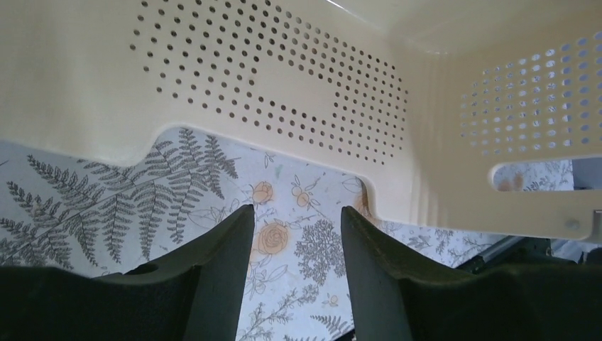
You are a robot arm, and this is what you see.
- I'd like the distance from the camera to the basket wall at (284, 92). Roughly is fine.
- 261 mm
- What's the depth of point (509, 28) in this frame? Roughly is fine.
- 273 mm
- Which is nearer in depth, point (121, 121) or point (407, 114)?
- point (121, 121)
- Compare point (23, 251) with point (288, 203): which one is closer to the camera?
- point (23, 251)
- Let me know whether point (395, 295) is farther from the camera than 30 mm. (Y/N)
- Y
- how far apart the basket wall at (284, 92) and point (407, 114)
Roughly is fine.
- 144 mm
- Can you tell how far point (196, 267) is from the camera? Roughly is fine.
- 76 mm
